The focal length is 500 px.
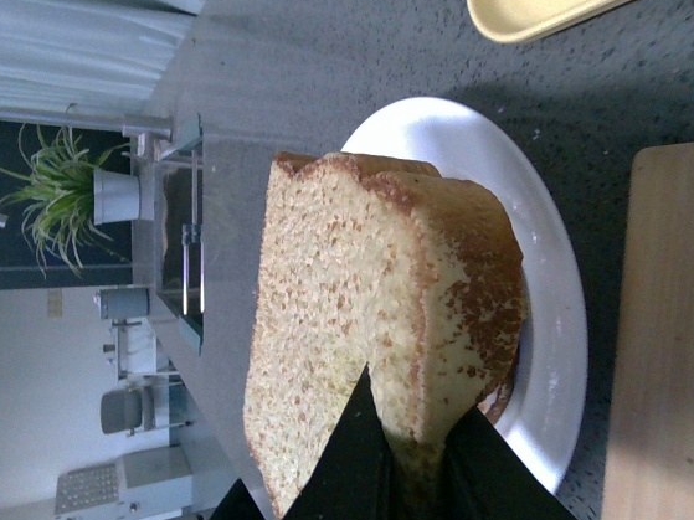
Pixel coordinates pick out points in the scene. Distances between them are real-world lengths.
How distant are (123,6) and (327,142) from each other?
564 mm

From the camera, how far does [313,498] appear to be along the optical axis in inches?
2.49

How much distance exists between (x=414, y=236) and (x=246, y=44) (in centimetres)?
53.4

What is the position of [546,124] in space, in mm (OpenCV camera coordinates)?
(74, -51, 183)

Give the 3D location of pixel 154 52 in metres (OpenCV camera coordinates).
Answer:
(-0.357, -0.385, 0.909)

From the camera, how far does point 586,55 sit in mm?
169

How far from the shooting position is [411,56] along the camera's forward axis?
25.9 cm

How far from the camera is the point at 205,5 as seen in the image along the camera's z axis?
691mm

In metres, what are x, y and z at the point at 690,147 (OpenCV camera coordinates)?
(0.090, -0.030, 0.128)

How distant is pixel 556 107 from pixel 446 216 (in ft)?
0.430

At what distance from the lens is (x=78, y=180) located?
1.295 metres

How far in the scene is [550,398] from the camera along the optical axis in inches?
6.01

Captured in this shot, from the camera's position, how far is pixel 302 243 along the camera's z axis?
140 mm

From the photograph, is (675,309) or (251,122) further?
(251,122)

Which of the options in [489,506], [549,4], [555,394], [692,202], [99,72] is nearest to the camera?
[489,506]

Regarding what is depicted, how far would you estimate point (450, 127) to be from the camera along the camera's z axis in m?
0.181

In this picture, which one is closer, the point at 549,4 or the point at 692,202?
the point at 692,202

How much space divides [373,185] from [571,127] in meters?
0.116

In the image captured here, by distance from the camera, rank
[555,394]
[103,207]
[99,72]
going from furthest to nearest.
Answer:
[103,207] → [99,72] → [555,394]

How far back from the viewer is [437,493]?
71mm

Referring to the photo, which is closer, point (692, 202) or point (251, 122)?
point (692, 202)

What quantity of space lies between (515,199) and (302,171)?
6.7cm

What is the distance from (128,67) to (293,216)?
1.017 m
